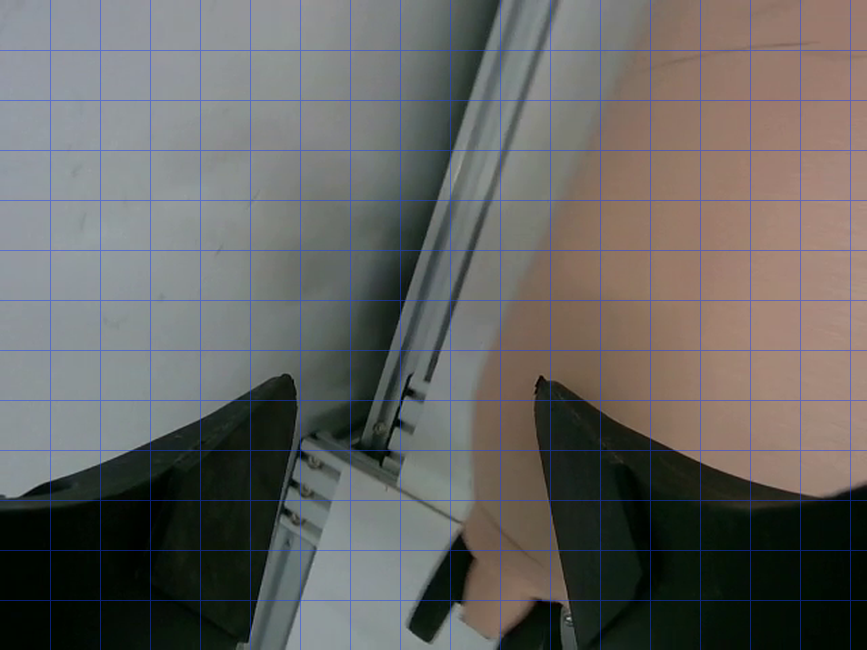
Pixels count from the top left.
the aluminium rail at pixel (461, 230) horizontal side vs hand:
Right.
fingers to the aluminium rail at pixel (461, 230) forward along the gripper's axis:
22.3 cm.
